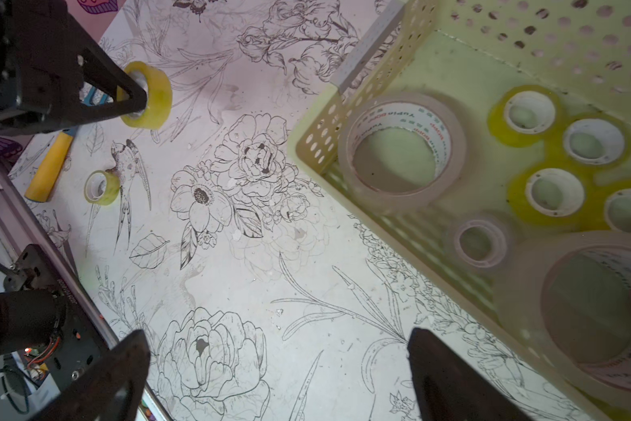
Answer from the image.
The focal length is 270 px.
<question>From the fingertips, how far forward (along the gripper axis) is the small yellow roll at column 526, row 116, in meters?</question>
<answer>0.182</answer>
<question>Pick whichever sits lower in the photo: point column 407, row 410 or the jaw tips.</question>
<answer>point column 407, row 410</answer>
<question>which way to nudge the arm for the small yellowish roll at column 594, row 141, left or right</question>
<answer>right</answer>
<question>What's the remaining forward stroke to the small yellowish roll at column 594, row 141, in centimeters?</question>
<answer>15.5</answer>
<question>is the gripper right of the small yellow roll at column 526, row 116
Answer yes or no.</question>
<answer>no</answer>
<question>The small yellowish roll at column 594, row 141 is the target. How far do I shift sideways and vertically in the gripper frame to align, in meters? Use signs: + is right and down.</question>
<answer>[0.256, -0.023]</answer>
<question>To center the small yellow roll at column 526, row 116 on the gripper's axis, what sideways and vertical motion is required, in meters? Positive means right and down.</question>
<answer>[0.217, -0.036]</answer>
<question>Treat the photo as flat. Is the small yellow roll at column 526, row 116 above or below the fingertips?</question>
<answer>above</answer>
